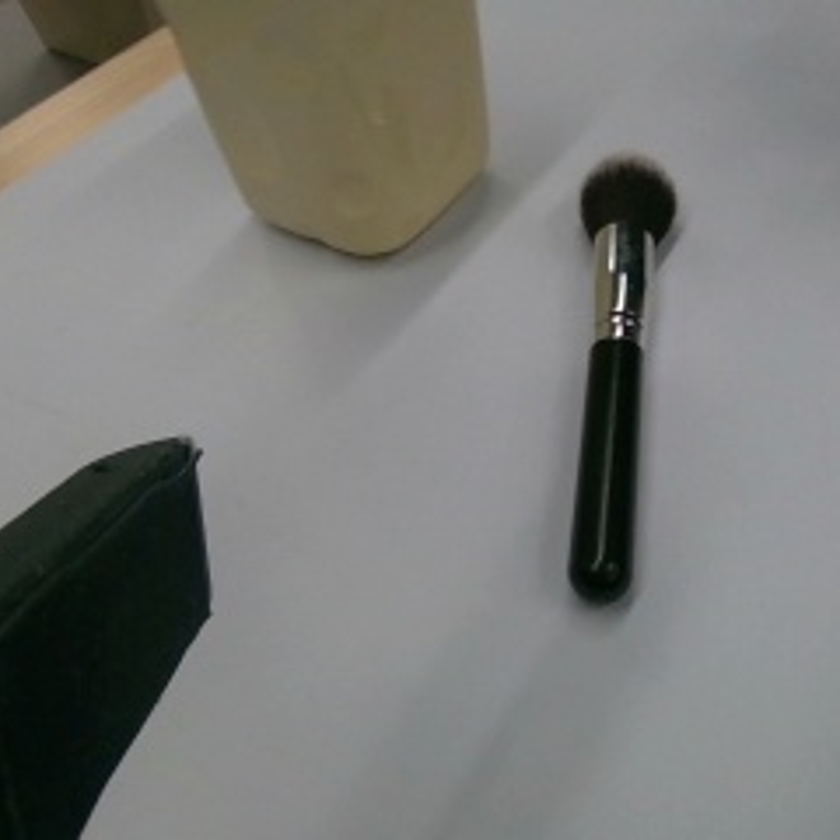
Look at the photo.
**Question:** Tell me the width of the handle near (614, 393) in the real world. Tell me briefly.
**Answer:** The span of the handle near (614, 393) from edge to edge is 1.5 cm.

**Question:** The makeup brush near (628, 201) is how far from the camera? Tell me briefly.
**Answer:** From where the picture was taken, the makeup brush near (628, 201) is about 25.7 cm away.

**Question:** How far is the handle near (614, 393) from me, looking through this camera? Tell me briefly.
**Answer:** The distance between the lens and the handle near (614, 393) is 21.7 cm.

